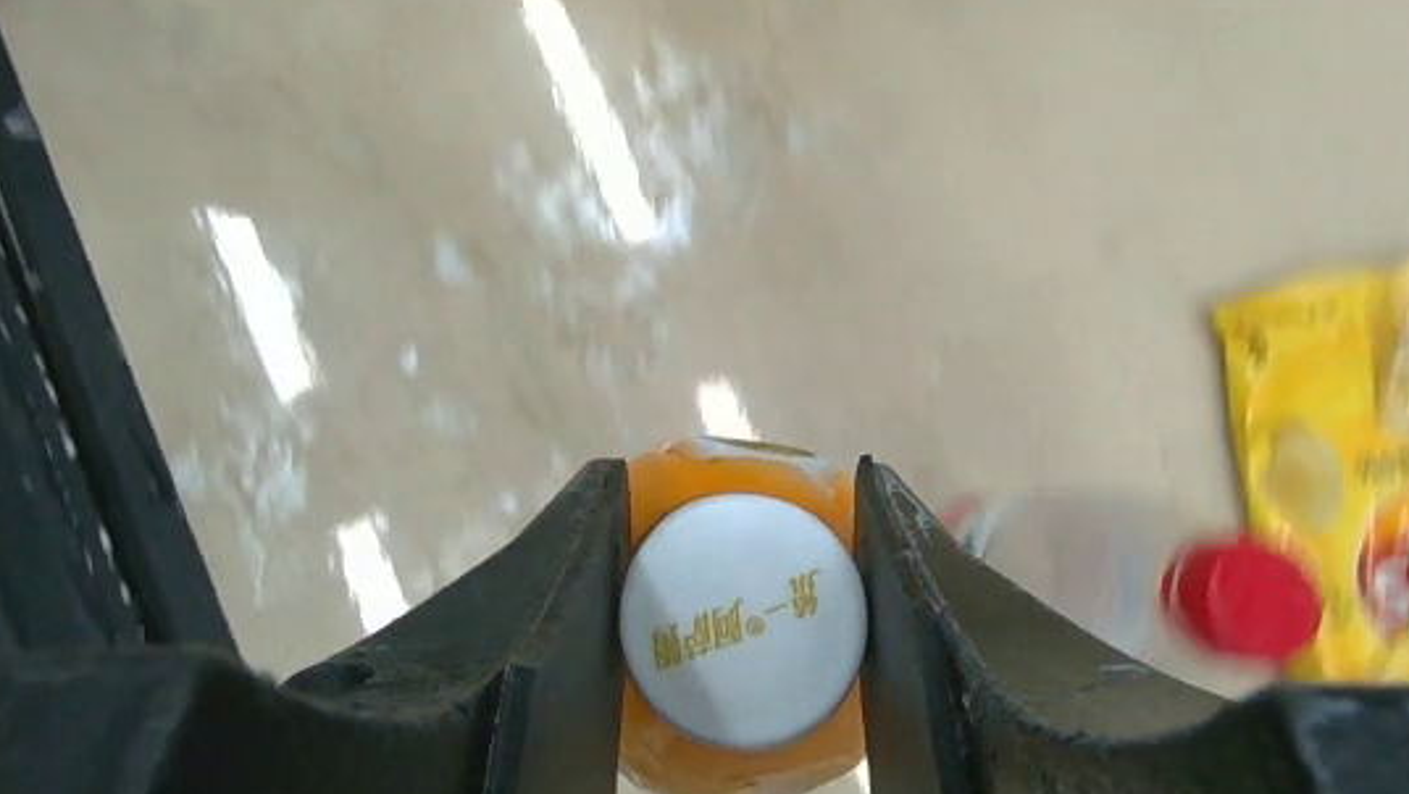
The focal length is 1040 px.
Which side of the red cap at (1244, 600), left or right as the camera sees it, would you poke so that it slides closer to the small orange juice bottle at (742, 627)? right
If a plate must go to the right of both the small orange juice bottle at (742, 627) and the red cap at (1244, 600) in the image, which one must it go beside, the red cap at (1244, 600) or the small orange juice bottle at (742, 627)? the red cap
